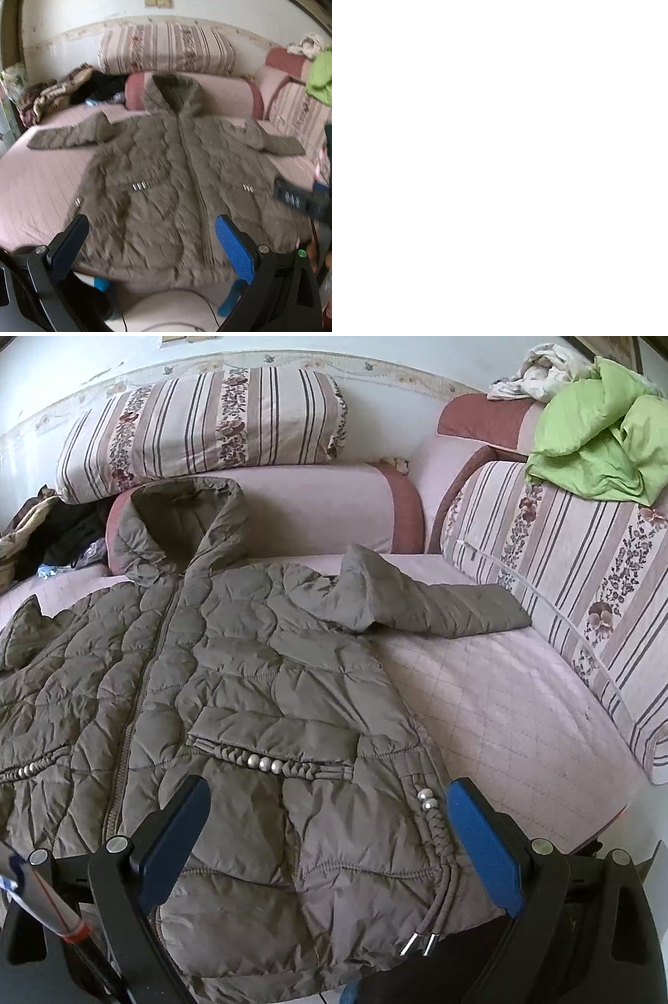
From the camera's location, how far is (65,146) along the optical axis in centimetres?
45.5

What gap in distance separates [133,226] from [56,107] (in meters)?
0.857

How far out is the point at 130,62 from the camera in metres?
0.697

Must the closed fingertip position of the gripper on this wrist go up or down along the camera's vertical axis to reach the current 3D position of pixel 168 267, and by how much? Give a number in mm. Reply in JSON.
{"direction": "down", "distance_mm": 112}

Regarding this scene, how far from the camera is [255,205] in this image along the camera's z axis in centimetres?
27.9

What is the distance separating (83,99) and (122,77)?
26.6cm

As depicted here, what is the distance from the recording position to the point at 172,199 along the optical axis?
0.278 m

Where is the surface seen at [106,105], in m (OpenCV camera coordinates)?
(-0.316, -0.333, 0.766)

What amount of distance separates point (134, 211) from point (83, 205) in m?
0.093

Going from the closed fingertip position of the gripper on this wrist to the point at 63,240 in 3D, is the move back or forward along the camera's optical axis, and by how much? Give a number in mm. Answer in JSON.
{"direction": "back", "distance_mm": 64}

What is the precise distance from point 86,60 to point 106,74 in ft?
0.892

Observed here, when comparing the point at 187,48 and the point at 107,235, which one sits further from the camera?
the point at 187,48

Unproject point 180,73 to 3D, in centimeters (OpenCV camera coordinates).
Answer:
(9.2, -51.1, 75.9)

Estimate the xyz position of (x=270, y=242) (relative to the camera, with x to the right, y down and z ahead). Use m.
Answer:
(0.198, 0.138, 0.219)

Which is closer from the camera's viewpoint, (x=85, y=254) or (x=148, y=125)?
(x=85, y=254)

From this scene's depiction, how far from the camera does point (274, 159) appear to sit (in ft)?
1.563

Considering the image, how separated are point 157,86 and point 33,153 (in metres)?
0.575

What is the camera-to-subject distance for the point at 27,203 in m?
0.261

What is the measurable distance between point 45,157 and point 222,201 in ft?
1.736

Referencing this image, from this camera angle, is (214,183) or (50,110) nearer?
(214,183)

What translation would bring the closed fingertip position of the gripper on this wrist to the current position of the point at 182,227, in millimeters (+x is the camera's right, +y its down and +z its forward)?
(40, 60, 109)

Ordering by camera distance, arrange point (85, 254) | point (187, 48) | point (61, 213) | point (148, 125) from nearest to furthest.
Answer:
point (85, 254)
point (61, 213)
point (148, 125)
point (187, 48)

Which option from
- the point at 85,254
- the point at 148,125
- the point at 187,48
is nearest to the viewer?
the point at 85,254

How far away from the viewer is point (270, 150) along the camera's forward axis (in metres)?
0.496

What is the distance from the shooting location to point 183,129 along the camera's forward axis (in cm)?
55.2

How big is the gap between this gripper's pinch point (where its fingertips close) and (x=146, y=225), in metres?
0.126

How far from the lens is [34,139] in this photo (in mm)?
460
